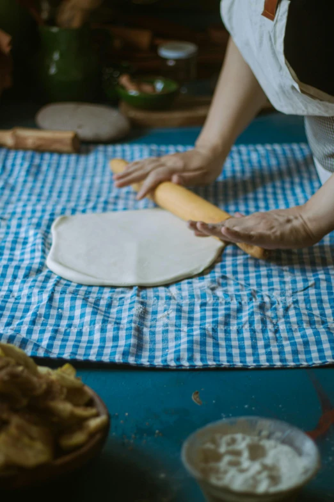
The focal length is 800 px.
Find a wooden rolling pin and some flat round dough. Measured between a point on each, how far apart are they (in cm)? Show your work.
Wooden rolling pin: at (188, 206), depth ≈ 123.0 cm
Flat round dough: at (128, 249), depth ≈ 118.3 cm
Gap across the image ≈ 11.1 cm
Depth gap = 123.0 − 118.3 = 4.7 cm
Total distance = √(gap across the image² + depth gap²) = √(11.1² + 4.7²) = 12.1 cm
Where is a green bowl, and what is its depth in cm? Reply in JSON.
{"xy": [148, 99], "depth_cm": 156.6}
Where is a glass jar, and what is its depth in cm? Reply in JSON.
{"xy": [178, 61], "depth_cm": 165.6}
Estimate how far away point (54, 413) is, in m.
0.84
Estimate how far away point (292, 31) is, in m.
1.10
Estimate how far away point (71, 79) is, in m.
1.60
